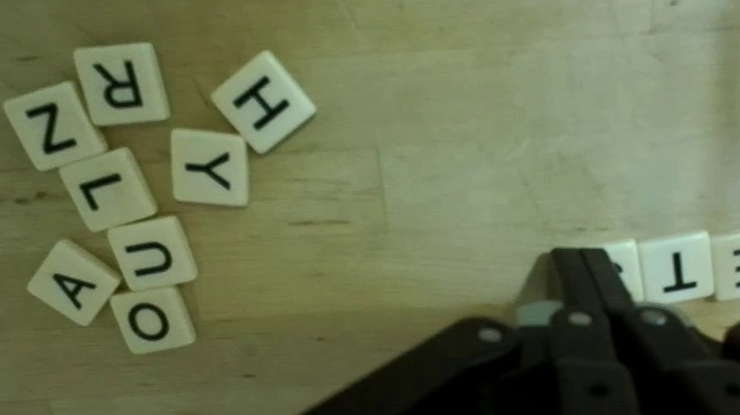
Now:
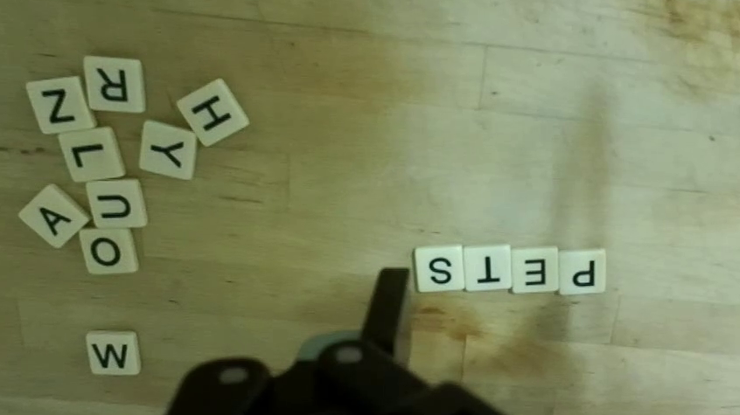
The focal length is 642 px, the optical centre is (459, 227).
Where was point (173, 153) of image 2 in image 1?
[217, 170]
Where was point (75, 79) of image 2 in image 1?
[68, 86]
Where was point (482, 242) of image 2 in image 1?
[669, 233]
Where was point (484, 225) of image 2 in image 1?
[673, 208]
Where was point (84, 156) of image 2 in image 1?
[98, 194]
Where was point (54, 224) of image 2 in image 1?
[75, 294]
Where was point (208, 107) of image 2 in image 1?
[256, 96]
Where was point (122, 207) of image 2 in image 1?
[161, 257]
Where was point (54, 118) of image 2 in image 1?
[49, 146]
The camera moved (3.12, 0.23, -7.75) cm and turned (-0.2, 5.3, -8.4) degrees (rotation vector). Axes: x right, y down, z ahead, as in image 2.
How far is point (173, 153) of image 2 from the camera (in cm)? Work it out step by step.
In image 1: (217, 170)
Lens distortion: small
With the camera's turn undone = (217, 170) rotated by (0.2, -5.3, 8.4) degrees = (158, 125)
Shift in y = 125 - 153 = -28 px
Pixels from centre = 125 - 227 = -102 px
Depth = (focal length * move down - pixels from centre * move ahead) / shift = (642 * 0.23 - (-102) * (-7.75)) / (-28) = (147.66 - 790.5) / (-28) = -642.84 / (-28) = 23.0 cm
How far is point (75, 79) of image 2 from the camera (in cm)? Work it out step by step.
In image 1: (68, 86)
Lens distortion: small
With the camera's turn undone = (68, 86) rotated by (0.2, -5.3, 8.4) degrees = (9, 11)
Shift in y = 11 - 79 = -68 px
Pixels from centre = 11 - 227 = -216 px
Depth = (focal length * move down - pixels from centre * move ahead) / shift = (642 * 0.23 - (-216) * (-7.75)) / (-68) = (147.66 - 1674) / (-68) = -1526.34 / (-68) = 22.4 cm
